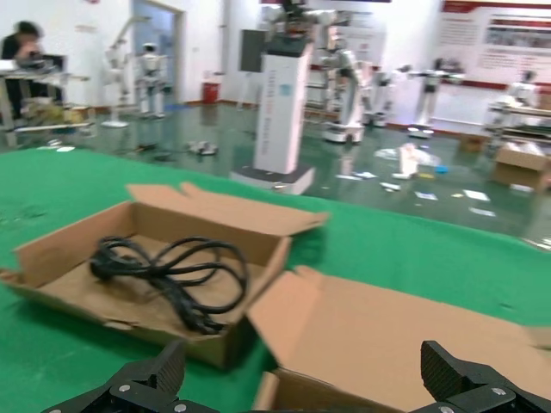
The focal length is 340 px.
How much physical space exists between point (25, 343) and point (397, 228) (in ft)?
1.883

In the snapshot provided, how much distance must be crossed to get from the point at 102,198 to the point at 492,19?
22.684ft

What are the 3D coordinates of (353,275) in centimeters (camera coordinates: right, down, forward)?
(10.6, 9.4, 47.0)

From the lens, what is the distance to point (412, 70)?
5986 millimetres

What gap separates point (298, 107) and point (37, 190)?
2.065 m

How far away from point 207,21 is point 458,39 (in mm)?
4456

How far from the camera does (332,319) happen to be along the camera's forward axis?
0.336 metres

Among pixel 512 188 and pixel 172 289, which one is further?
pixel 512 188

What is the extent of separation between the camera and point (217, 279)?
0.430 meters

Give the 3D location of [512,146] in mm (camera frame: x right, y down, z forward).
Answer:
(2853, -751, 4047)

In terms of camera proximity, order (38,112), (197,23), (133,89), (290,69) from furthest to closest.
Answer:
(197,23)
(133,89)
(38,112)
(290,69)

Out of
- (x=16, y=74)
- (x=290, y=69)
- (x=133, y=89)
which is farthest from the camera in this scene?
(x=133, y=89)

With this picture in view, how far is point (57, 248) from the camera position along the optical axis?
0.388m

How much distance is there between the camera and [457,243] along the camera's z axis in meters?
0.600

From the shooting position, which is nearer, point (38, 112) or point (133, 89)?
point (38, 112)

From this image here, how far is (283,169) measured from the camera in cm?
262.0

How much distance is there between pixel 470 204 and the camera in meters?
3.251

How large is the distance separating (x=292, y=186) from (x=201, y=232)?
2003 millimetres

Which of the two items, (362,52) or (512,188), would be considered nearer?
(512,188)

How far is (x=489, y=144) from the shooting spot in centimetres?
556.0

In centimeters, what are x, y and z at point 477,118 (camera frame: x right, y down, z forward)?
(355.4, -160.5, 594.0)

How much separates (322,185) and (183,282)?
297.9 centimetres

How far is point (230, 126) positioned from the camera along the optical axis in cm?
575.7
